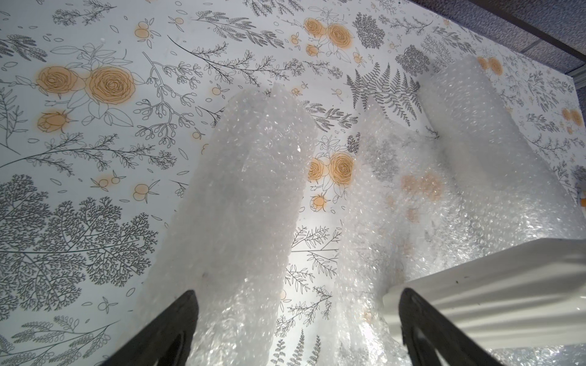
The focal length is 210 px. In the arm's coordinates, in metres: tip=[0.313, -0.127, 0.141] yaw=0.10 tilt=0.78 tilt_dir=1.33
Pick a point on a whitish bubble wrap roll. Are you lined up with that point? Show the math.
Whitish bubble wrap roll: pixel (519, 205)
Going straight down, the gripper lands at: (271, 278)
Error right in the picture ≈ 0.305 m
Error up in the picture ≈ 0.063 m
Picture right, in the arm's axes = (cos(yaw), sin(yaw)) = (cos(0.10), sin(0.10)) = (0.995, 0.100)
Picture up, in the arm's axes = (-sin(yaw), cos(yaw)) = (-0.100, 0.995)
Move = error right * picture right + error up * picture up = 0.305 * (0.995, 0.100) + 0.063 * (-0.100, 0.995) = (0.297, 0.093) m
Goal = tip + move = (0.313, -0.127) + (0.297, 0.093) = (0.610, -0.034) m
Distance to move = sqrt(0.297^2 + 0.093^2) = 0.311 m
Lined up (within 0.02 m)? 0.311 >= 0.02, so no
